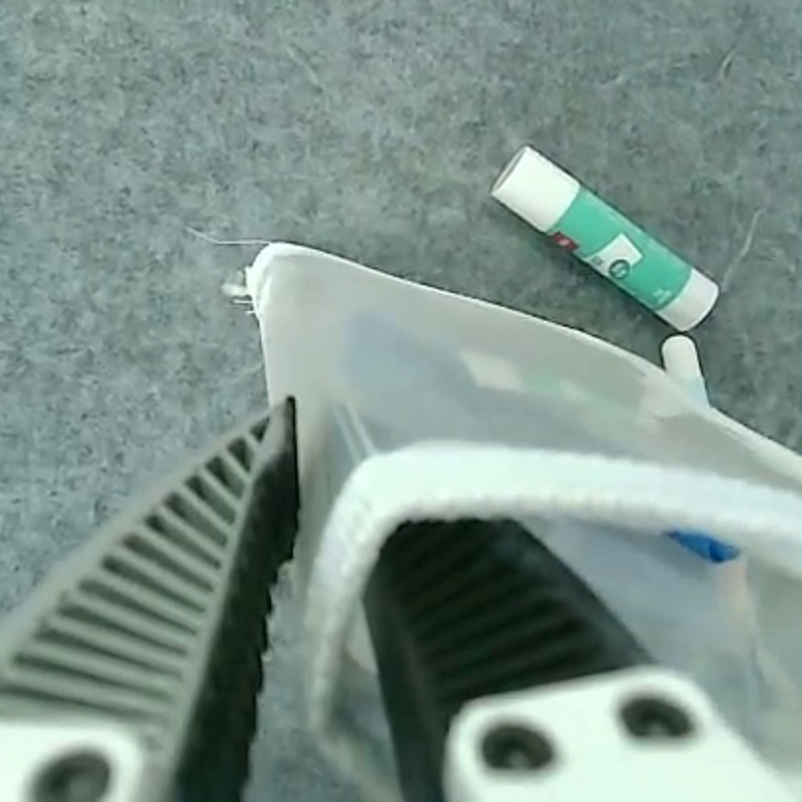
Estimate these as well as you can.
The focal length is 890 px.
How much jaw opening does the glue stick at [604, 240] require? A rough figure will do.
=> Looks like 0.02 meters.
